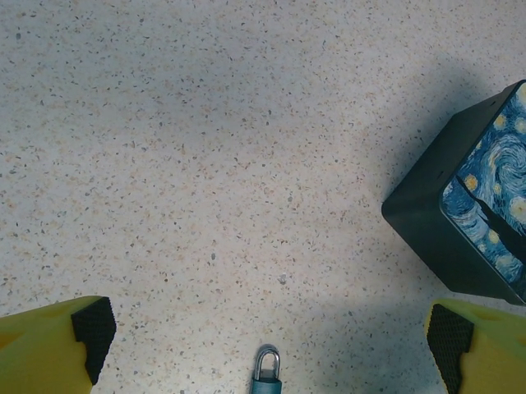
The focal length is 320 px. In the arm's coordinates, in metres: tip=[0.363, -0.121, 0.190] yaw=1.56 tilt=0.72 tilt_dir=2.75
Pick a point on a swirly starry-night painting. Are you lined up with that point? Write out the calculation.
Swirly starry-night painting: pixel (482, 199)
Where the gripper would land if lowered straight down: (200, 277)
Gap right in the picture ≈ 0.215 m
Gap up in the picture ≈ 0.063 m
Picture right, in the arm's axes = (cos(yaw), sin(yaw)) = (cos(1.56), sin(1.56)) = (0.011, 1.000)
Picture up, in the arm's axes = (-sin(yaw), cos(yaw)) = (-1.000, 0.011)
Move = gap right × picture right + gap up × picture up = 0.215 × (0.011, 1.000) + 0.063 × (-1.000, 0.011) = (-0.061, 0.216) m
Goal = tip + move = (0.363, -0.121) + (-0.061, 0.216) = (0.302, 0.095) m
Length of the move = √((-0.061)² + 0.216²) = 0.224 m
Lined up (within 0.02 m)? 0.224 ≥ 0.02, so no
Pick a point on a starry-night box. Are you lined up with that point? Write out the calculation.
Starry-night box: pixel (457, 208)
Where the gripper would land if lowered straight down: (200, 277)
Gap right in the picture ≈ 0.187 m
Gap up in the picture ≈ 0.054 m
Picture right, in the arm's axes = (cos(yaw), sin(yaw)) = (cos(1.56), sin(1.56)) = (0.011, 1.000)
Picture up, in the arm's axes = (-sin(yaw), cos(yaw)) = (-1.000, 0.011)
Move = gap right × picture right + gap up × picture up = 0.187 × (0.011, 1.000) + 0.054 × (-1.000, 0.011) = (-0.052, 0.188) m
Goal = tip + move = (0.363, -0.121) + (-0.052, 0.188) = (0.311, 0.067) m
Length of the move = √((-0.052)² + 0.188²) = 0.195 m
Lined up (within 0.02 m)? 0.195 ≥ 0.02, so no
